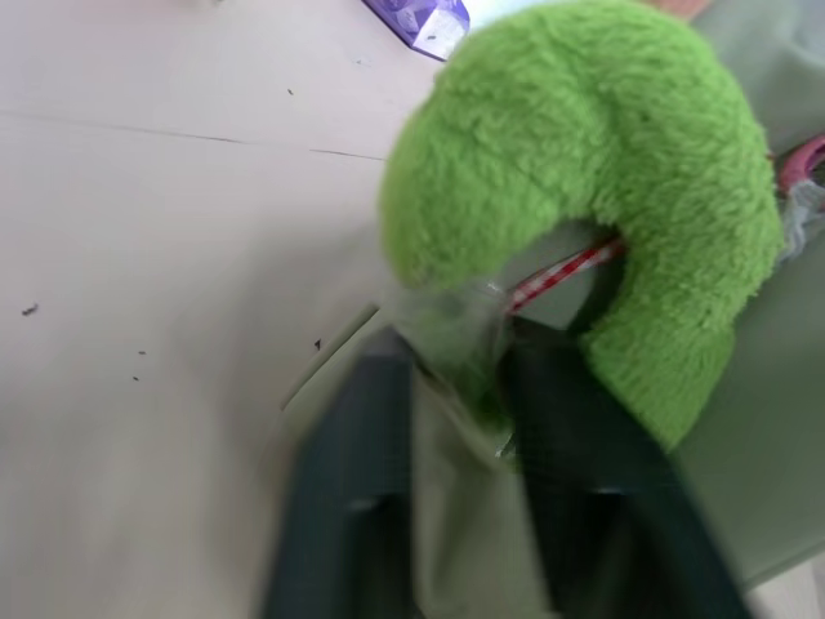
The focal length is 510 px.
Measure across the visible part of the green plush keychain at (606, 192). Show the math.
Physical size: about 5.7 cm
Endpoints: (436, 86), (757, 287)
Size in the image = sqrt((757 - 436)^2 + (287 - 86)^2) = 379 px
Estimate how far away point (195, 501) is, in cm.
12.2
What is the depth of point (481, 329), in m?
0.089
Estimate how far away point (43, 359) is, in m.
0.123
